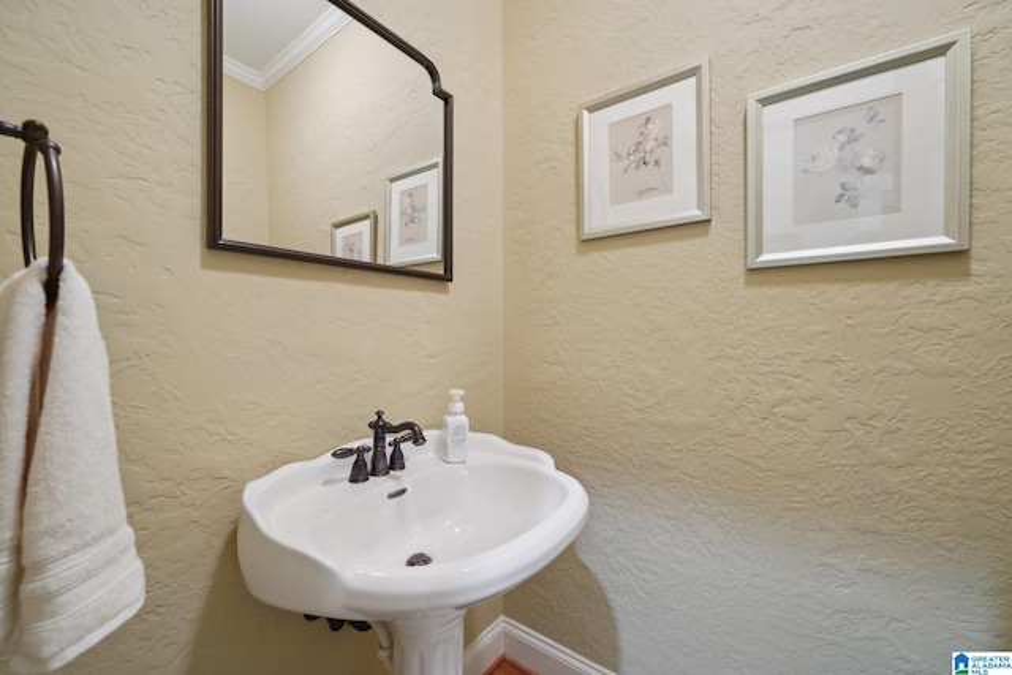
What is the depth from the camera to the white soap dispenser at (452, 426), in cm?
91.2
